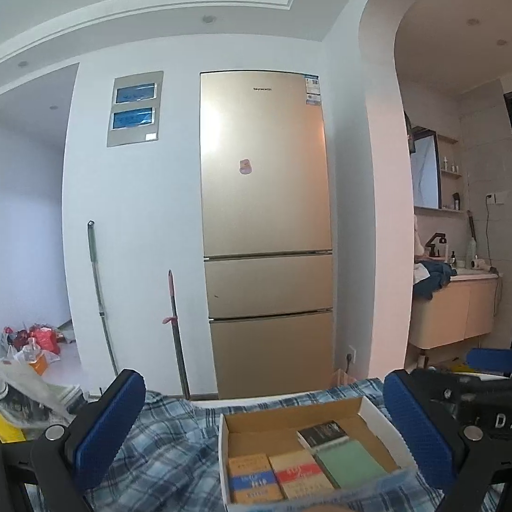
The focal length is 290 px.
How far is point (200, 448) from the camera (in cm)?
37.0
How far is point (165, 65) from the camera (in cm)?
132.3
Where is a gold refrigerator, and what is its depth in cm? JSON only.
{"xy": [264, 164], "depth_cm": 106.0}
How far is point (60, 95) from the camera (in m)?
1.546
